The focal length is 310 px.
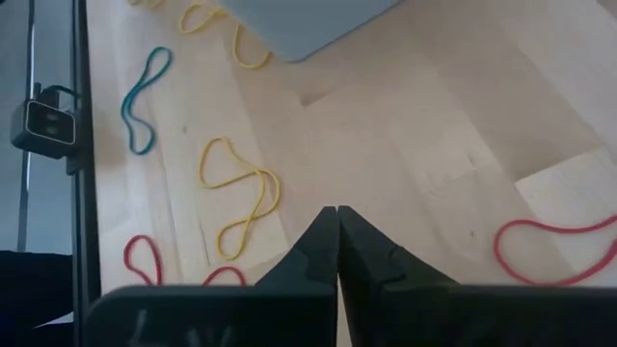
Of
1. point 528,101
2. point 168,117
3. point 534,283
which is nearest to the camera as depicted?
point 534,283

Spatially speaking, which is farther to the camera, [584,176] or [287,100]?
[287,100]

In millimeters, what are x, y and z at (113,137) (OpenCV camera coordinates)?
(-204, -36, 328)

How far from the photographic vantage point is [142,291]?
3.5 cm

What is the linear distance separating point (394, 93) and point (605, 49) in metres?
0.116

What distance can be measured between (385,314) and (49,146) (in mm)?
374

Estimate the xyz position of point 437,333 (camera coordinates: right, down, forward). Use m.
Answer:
(0.018, 0.022, 0.042)

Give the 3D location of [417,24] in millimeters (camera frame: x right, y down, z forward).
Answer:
(81, -107, 225)

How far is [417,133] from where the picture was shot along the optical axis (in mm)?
203

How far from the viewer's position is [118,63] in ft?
1.200

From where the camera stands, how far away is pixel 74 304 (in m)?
0.274

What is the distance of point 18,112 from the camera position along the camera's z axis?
30.3 cm

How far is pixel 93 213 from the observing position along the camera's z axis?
0.307 meters

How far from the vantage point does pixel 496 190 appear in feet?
0.578

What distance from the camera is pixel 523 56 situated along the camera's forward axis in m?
0.190

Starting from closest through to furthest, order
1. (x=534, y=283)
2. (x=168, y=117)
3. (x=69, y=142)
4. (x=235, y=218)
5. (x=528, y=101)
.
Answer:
(x=534, y=283)
(x=528, y=101)
(x=235, y=218)
(x=168, y=117)
(x=69, y=142)

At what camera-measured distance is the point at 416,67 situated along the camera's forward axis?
216 mm

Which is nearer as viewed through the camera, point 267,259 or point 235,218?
point 267,259

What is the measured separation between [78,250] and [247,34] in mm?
259

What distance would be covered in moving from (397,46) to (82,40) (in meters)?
0.416

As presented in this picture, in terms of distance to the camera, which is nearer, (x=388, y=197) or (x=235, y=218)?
(x=388, y=197)

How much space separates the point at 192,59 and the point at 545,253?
1.059 feet

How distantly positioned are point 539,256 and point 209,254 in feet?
0.689
